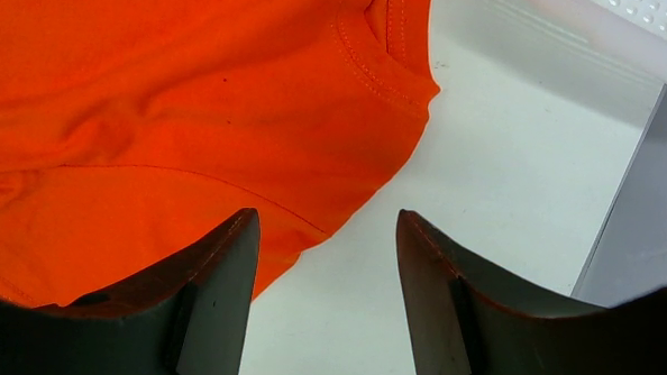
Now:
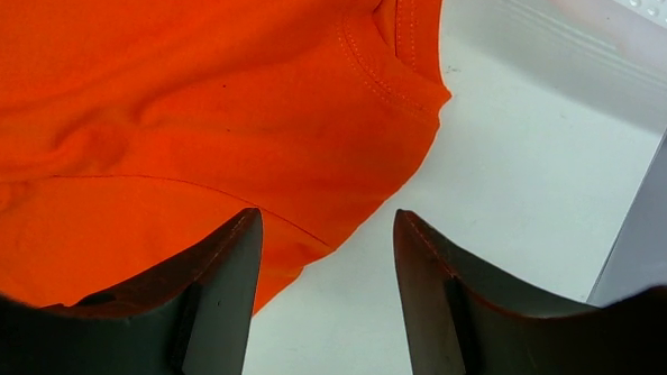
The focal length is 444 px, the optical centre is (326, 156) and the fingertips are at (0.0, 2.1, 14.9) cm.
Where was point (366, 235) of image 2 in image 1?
[360, 222]
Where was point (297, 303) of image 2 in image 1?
[294, 288]
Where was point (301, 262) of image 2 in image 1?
[298, 248]
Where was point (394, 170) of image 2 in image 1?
[386, 160]
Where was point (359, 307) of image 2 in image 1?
[355, 292]
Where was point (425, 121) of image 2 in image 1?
[415, 114]
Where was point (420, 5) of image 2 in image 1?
[410, 3]
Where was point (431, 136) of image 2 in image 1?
[421, 128]
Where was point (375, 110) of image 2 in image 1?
[368, 104]
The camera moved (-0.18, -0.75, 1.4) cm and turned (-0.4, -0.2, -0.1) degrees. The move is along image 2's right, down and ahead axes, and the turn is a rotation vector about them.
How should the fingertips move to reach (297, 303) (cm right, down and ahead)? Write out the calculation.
Match in image 1: (294, 288)
Lens distortion: small
Corrected for the turn = (294, 288) rotated by (0.4, 0.2, 0.1) degrees = (295, 285)
Parallax in y = 285 - 303 = -18 px
Pixels from centre = 285 - 156 = 129 px
Depth = (focal length · move down - pixels from centre · move ahead) / parallax = (444 · (-0.75) - 129 · 1.4) / (-18) = (-333 - 180.6) / (-18) = -513.6 / (-18) = 28.5 cm
Right of the camera = (x - centre x) · depth / focal length = (297 - 326) · 28.5 / 444 = -1.9 cm
Down from the camera = (y - centre y) · depth / focal length = (303 - 156) · 28.5 / 444 = 9.4 cm
From the fingertips = (right, down, depth) - fingertips = (-1.9, 9.4, 28.5) - (0.0, 2.1, 14.9) = (-1.9, 7.3, 13.6) cm
Between the fingers? no
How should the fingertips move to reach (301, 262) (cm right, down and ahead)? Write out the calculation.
Match in image 1: (298, 248)
Lens distortion: small
Corrected for the turn = (298, 248) rotated by (0.4, 0.2, 0.1) degrees = (299, 245)
Parallax in y = 245 - 262 = -17 px
Pixels from centre = 245 - 156 = 89 px
Depth = (focal length · move down - pixels from centre · move ahead) / parallax = (444 · (-0.75) - 89 · 1.4) / (-17) = (-333 - 124.6) / (-17) = -457.6 / (-17) = 26.9 cm
Right of the camera = (x - centre x) · depth / focal length = (301 - 326) · 26.9 / 444 = -1.5 cm
Down from the camera = (y - centre y) · depth / focal length = (262 - 156) · 26.9 / 444 = 6.4 cm
From the fingertips = (right, down, depth) - fingertips = (-1.5, 6.4, 26.9) - (0.0, 2.1, 14.9) = (-1.5, 4.3, 12.0) cm
Between the fingers? no
